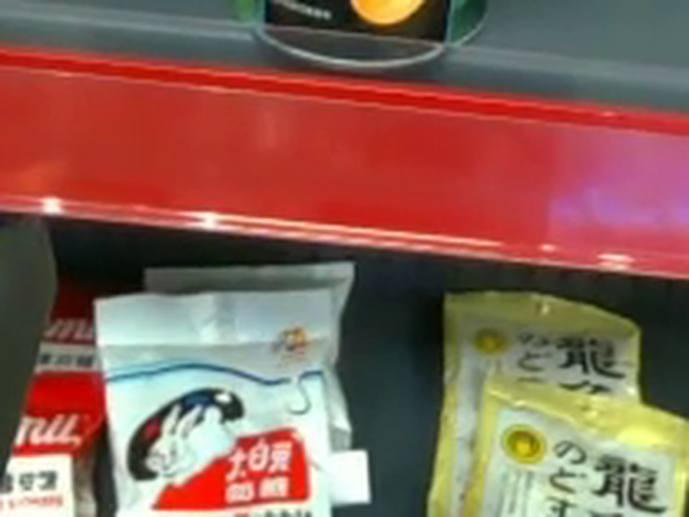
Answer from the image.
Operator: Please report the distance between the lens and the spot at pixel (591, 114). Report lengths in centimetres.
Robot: around 26.0cm
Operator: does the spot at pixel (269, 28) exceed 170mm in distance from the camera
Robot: yes
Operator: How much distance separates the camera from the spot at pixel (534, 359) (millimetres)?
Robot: around 702mm
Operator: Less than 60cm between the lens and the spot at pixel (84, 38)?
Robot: yes
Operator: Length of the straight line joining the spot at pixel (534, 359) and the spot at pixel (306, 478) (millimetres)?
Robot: around 180mm
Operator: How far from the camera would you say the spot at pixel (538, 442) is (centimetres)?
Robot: around 65.2cm
